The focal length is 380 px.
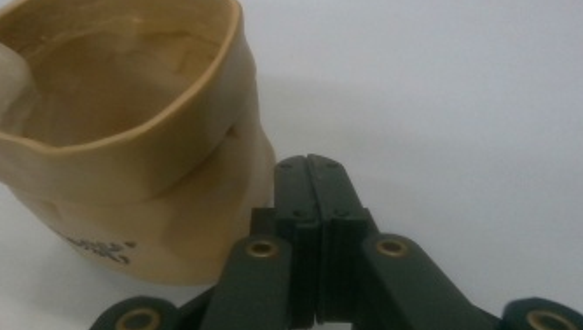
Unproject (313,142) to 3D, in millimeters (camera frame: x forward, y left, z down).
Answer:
(167, -9, -10)

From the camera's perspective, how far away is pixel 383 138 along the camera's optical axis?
0.165 m

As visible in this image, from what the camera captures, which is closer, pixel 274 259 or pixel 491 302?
pixel 274 259

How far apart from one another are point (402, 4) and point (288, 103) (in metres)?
0.103

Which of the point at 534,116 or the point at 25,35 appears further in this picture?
the point at 534,116

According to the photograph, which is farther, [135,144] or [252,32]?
[252,32]

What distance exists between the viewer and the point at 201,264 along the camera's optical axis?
3.81 inches

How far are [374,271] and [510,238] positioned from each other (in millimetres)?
93

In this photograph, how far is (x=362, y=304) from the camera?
7.3 cm

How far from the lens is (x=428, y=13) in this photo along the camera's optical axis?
21.8 centimetres

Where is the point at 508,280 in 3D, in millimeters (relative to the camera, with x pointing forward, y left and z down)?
(126, -70, 37)

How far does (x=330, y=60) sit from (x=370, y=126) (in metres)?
0.051

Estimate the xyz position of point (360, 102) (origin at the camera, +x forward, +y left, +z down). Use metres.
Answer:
(0.180, -0.032, -0.030)

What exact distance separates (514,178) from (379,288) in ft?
0.367

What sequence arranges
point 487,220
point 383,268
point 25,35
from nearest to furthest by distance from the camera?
point 383,268 < point 25,35 < point 487,220

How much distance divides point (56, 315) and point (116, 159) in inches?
3.53

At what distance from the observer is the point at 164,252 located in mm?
106

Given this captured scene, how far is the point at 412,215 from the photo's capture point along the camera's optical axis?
0.142m

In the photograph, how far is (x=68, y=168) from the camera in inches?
2.96

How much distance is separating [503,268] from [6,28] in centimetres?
16.6

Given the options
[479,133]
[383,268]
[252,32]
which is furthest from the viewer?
[252,32]

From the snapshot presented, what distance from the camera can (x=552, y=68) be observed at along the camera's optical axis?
18.2 centimetres

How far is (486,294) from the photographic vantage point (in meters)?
0.123
